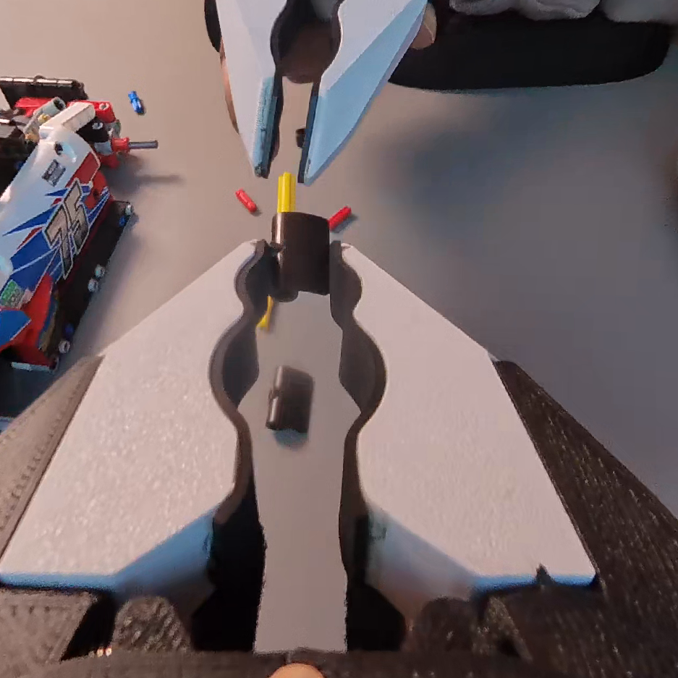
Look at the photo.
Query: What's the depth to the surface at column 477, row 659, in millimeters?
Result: About 56mm
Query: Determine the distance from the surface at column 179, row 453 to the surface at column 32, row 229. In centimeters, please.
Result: About 17.9cm
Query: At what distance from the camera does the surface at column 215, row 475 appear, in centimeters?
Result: About 7.6cm
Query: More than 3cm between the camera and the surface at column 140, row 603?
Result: Yes
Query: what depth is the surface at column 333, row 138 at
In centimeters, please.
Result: About 16.3cm
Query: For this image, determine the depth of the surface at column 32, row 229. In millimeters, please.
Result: About 216mm
